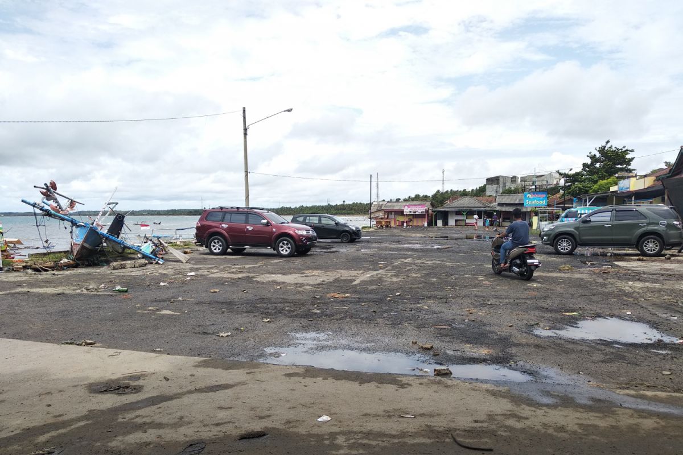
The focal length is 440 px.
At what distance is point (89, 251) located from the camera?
14.3 m

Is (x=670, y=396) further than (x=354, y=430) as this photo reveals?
Yes

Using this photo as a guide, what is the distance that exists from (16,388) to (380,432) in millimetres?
3449

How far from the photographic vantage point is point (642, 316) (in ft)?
23.0

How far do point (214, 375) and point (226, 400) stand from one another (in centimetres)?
76

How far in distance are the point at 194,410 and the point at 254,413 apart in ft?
1.63

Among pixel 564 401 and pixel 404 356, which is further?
pixel 404 356

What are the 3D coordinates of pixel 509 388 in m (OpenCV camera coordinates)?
(1.55, 1.49, 4.05)

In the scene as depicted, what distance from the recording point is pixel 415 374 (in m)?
4.55

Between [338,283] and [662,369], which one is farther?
[338,283]

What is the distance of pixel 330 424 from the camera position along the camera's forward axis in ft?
10.6

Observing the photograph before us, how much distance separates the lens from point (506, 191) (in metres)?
79.9

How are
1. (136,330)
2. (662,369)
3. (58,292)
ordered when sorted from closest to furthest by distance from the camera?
(662,369) < (136,330) < (58,292)

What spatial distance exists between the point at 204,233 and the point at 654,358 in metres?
15.6

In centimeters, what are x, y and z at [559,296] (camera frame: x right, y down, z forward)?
(430, 137, 870)

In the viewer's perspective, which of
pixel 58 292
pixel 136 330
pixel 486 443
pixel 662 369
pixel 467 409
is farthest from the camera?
pixel 58 292

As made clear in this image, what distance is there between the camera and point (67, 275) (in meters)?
12.4

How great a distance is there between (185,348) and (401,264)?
32.3ft

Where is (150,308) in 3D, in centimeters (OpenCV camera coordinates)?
(-344, 146, 795)

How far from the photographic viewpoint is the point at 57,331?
6367 millimetres

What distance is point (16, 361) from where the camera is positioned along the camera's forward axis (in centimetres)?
491

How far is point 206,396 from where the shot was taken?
3.84m

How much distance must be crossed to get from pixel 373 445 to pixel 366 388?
111 centimetres
